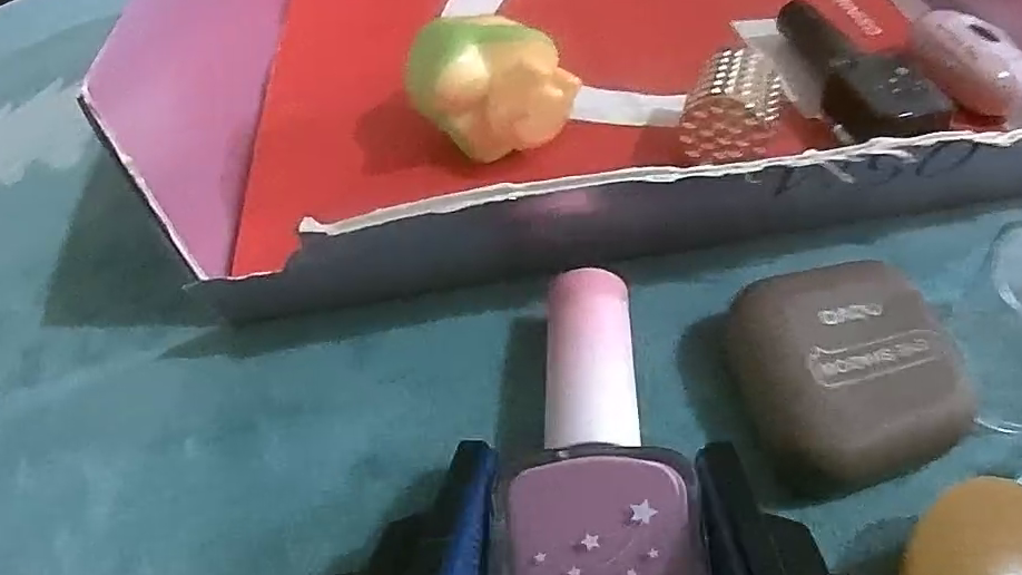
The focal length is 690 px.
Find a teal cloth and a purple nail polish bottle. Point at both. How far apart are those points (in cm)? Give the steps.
Teal cloth: at (38, 459), depth ≈ 11.9 cm
Purple nail polish bottle: at (595, 559), depth ≈ 10.0 cm
Difference in the image plane ≈ 13.1 cm
Depth difference = 11.9 - 10.0 = 1.9 cm
Straight-line distance = √(difference in the image plane² + depth difference²) = √(13.1² + 1.9²) = 13.2 cm
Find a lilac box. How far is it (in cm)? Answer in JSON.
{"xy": [174, 91], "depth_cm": 13.2}
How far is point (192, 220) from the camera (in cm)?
13.4
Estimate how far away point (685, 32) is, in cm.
24.0
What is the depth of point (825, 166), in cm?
13.7
